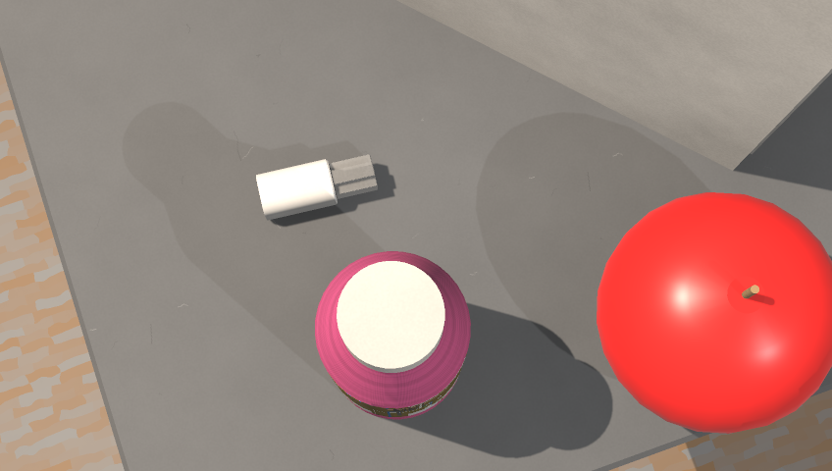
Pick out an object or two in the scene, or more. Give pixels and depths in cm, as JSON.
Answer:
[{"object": "plug", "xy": [314, 185], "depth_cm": 44.0}]

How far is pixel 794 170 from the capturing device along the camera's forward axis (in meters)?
0.456

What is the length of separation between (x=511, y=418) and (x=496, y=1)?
0.142 meters

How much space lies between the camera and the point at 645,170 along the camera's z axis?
17.94 inches

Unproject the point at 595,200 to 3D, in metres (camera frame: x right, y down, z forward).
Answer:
(0.064, -0.012, 0.453)

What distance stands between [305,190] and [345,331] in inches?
4.01

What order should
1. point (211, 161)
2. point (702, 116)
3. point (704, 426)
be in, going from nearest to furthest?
point (704, 426), point (702, 116), point (211, 161)

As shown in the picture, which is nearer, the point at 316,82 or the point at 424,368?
the point at 424,368

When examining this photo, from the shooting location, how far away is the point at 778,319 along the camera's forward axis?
0.374 m

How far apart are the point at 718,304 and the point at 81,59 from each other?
0.805 feet

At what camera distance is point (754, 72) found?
1.223 ft

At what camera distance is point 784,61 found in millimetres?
357

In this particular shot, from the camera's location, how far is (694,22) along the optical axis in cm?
36.3

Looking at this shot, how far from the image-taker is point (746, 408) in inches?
15.05

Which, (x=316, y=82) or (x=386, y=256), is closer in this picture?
(x=386, y=256)

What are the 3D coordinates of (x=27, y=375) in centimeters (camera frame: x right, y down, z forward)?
(-40.8, 14.7, 133.1)

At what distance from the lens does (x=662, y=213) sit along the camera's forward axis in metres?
0.399

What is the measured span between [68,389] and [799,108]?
102.4 centimetres
